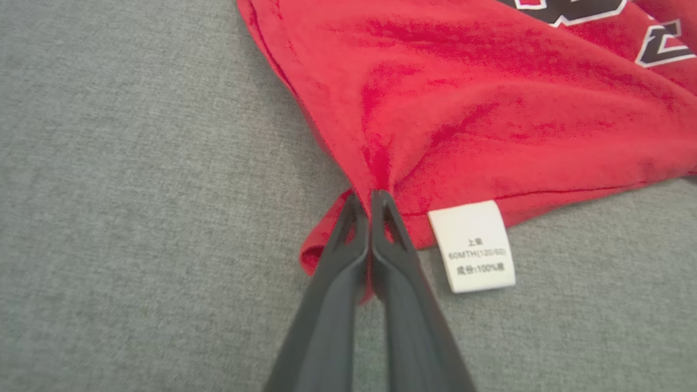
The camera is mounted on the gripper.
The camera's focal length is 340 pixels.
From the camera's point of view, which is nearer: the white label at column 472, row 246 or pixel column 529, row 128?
white label at column 472, row 246
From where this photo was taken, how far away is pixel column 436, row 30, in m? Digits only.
0.173
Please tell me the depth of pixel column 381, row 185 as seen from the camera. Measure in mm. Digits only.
124
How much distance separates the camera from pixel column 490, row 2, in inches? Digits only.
7.0
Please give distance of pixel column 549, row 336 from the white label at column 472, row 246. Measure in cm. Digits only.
4.2
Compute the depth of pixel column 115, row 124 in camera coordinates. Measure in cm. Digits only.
12.6
